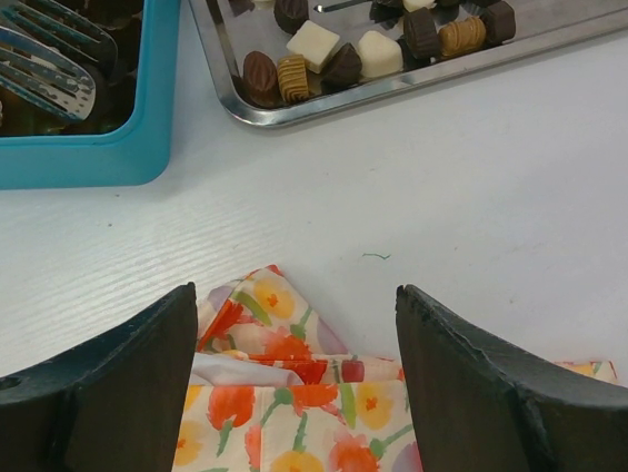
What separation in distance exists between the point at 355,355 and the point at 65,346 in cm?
17.3

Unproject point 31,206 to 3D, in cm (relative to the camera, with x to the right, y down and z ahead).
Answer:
(-18.6, -1.9, 30.9)

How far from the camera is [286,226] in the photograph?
306 millimetres

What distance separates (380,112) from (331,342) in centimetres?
16.0

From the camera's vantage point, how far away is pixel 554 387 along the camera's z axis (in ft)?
0.236

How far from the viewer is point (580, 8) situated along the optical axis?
0.357m

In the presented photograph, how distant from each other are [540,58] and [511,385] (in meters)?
0.337

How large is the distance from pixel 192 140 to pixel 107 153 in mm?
68

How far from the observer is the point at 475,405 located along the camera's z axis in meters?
0.083

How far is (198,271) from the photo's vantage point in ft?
0.972

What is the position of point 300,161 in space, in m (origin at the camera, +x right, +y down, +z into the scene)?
(-0.009, -0.049, 0.320)

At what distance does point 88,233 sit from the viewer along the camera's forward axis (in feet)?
0.996

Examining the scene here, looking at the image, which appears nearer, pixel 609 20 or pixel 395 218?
pixel 395 218

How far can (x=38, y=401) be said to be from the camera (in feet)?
0.199

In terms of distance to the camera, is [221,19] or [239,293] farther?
[221,19]

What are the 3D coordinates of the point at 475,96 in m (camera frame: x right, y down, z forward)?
(0.111, -0.097, 0.336)

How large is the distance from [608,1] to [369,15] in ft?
0.581

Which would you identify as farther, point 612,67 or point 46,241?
point 612,67

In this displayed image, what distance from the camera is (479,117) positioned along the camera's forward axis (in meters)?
0.331

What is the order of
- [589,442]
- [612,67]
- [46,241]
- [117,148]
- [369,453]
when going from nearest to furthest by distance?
[589,442] → [369,453] → [117,148] → [46,241] → [612,67]

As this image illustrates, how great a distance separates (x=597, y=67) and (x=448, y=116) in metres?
0.116

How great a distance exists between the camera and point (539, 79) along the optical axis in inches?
13.42

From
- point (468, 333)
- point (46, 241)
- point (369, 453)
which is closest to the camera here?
point (468, 333)
